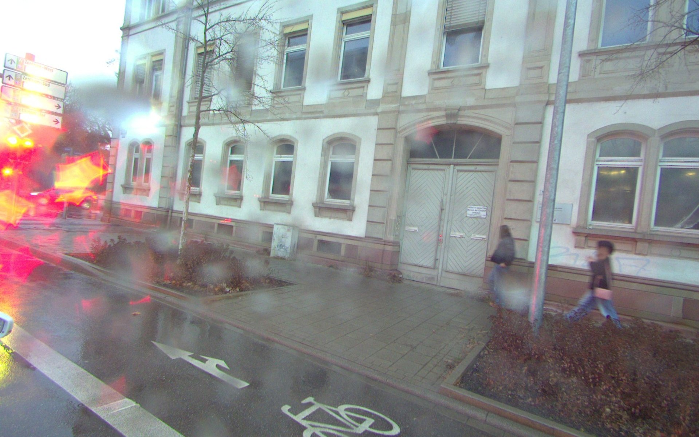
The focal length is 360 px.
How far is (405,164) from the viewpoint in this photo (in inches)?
398

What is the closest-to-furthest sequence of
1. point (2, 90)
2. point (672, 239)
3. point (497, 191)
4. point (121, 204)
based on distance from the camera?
point (672, 239), point (497, 191), point (2, 90), point (121, 204)

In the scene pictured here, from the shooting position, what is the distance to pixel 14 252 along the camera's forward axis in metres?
8.32

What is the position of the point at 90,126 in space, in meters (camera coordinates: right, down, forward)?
(-10.61, -3.98, 14.65)

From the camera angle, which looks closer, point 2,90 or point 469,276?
point 469,276

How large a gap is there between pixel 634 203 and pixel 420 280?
4982 millimetres

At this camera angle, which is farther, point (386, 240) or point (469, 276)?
point (386, 240)

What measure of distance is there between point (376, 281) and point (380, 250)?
0.95 metres

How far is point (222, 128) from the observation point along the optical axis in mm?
13819

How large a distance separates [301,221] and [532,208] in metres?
6.65

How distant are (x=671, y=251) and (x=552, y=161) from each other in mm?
2711

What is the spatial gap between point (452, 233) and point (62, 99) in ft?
50.7

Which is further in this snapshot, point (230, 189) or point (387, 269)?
point (230, 189)

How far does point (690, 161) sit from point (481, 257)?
14.2 feet

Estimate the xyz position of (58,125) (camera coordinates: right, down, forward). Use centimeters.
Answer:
(-1138, -386, 1400)

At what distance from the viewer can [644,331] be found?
6765 millimetres

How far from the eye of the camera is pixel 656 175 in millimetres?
6991

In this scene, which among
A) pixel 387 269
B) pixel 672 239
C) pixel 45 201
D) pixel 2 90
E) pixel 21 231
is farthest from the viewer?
pixel 45 201

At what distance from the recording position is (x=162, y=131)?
15.7 m

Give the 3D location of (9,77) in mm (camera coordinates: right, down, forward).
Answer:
(-13670, -5788, 14366)

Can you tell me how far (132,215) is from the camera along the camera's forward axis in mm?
16544

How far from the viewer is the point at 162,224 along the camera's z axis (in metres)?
15.3

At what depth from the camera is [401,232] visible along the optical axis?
10.2m
